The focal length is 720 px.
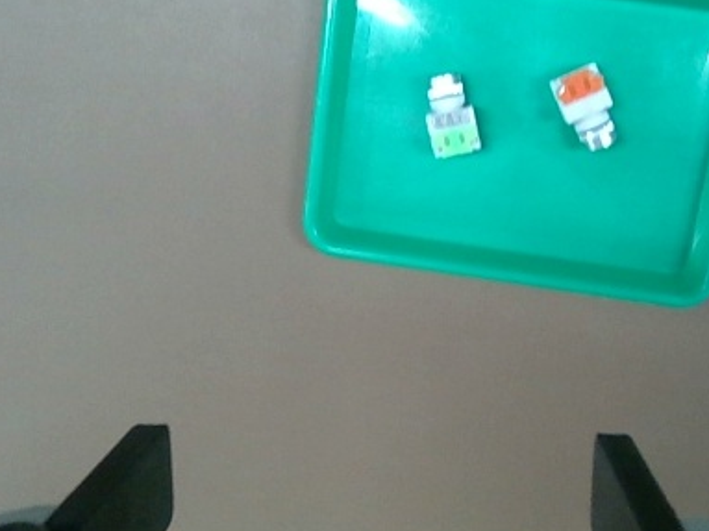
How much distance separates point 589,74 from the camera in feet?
1.70

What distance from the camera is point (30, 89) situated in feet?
2.03

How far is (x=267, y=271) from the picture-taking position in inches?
24.92

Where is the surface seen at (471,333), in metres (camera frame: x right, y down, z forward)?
(0.101, 0.058, 0.619)

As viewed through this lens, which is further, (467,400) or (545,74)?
(467,400)

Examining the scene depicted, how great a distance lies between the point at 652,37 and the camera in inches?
20.72

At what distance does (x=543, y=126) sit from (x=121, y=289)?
392mm

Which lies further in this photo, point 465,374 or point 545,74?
point 465,374

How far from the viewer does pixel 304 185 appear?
0.61 metres

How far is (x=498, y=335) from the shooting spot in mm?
616

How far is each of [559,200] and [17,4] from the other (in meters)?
0.47

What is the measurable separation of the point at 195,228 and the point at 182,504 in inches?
10.61

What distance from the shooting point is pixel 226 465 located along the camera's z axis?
0.69 m

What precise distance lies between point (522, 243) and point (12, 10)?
46.4 cm

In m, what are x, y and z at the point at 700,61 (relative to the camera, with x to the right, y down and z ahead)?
(0.271, -0.159, 0.525)

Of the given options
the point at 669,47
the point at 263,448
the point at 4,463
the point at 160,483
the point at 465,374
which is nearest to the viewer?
the point at 160,483

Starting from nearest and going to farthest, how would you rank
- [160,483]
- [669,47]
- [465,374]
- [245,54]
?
[160,483]
[669,47]
[245,54]
[465,374]

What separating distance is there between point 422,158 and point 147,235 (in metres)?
0.25

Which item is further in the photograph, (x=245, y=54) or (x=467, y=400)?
(x=467, y=400)

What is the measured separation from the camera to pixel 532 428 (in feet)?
2.08

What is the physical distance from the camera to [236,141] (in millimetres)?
604

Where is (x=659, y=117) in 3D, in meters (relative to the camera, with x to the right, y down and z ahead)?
(0.243, -0.117, 0.543)

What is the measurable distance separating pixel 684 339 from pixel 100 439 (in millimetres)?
534
